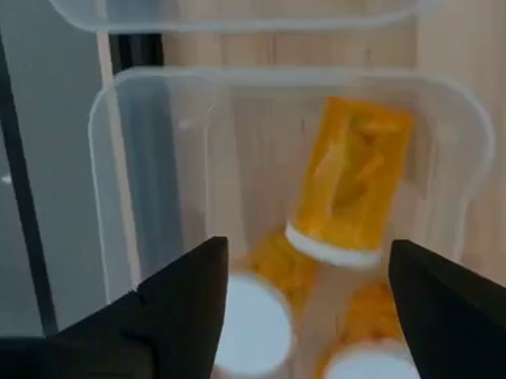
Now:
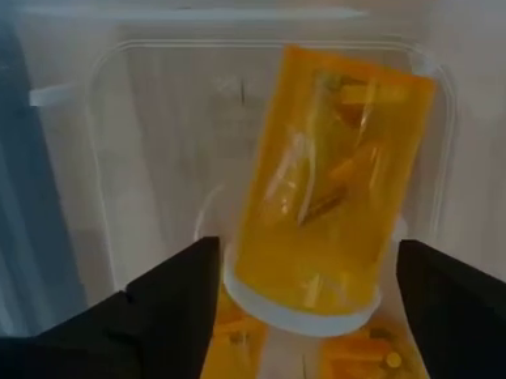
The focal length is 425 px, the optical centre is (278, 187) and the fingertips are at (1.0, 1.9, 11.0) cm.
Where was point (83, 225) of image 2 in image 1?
[191, 200]
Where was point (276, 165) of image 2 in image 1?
[320, 162]
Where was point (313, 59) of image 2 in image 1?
[344, 105]
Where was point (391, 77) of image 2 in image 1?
[392, 116]
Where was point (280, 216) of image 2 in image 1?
[323, 194]
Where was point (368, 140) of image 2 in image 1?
[376, 153]
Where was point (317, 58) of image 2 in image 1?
[347, 104]
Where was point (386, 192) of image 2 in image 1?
[387, 181]
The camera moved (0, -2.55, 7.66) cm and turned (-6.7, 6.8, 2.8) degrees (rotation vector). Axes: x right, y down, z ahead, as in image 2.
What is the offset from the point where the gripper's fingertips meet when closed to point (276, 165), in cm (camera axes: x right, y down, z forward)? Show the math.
Same point in image 1: (320, 162)
Lens distortion: small
Without the rotation = (320, 162) rotated by (6.7, -6.8, -2.8) degrees = (267, 111)
Parallax in y = 111 - 165 = -54 px
Pixels from centre = 111 - 187 = -76 px
Depth = (focal length * move down - pixels from centre * move ahead) / parallax = (425 * (-2.55) - (-76) * 7.66) / (-54) = (-1083.75 - (-582.16)) / (-54) = -501.59 / (-54) = 9.3 cm
Right of the camera = (x - centre x) * depth / focal length = (276 - 278) * 9.3 / 425 = 0.0 cm
Down from the camera = (y - centre y) * depth / focal length = (165 - 187) * 9.3 / 425 = -0.5 cm
From the fingertips = (right, down, depth) - fingertips = (0.0, -0.5, 9.3) - (1.0, 1.9, 11.0) = (-1.0, -2.4, -1.7) cm
Between the fingers? no
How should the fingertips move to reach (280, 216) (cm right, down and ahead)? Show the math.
Same point in image 1: (323, 194)
Lens distortion: small
Without the rotation = (323, 194) rotated by (6.7, -6.8, -2.8) degrees = (272, 143)
Parallax in y = 143 - 216 = -73 px
Pixels from centre = 143 - 187 = -44 px
Depth = (focal length * move down - pixels from centre * move ahead) / parallax = (425 * (-2.55) - (-44) * 7.66) / (-73) = (-1083.75 - (-337.04)) / (-73) = -746.71 / (-73) = 10.2 cm
Right of the camera = (x - centre x) * depth / focal length = (280 - 278) * 10.2 / 425 = 0.0 cm
Down from the camera = (y - centre y) * depth / focal length = (216 - 187) * 10.2 / 425 = 0.7 cm
From the fingertips = (right, down, depth) - fingertips = (0.0, 0.7, 10.2) - (1.0, 1.9, 11.0) = (-1.0, -1.2, -0.8) cm
Between the fingers? maybe
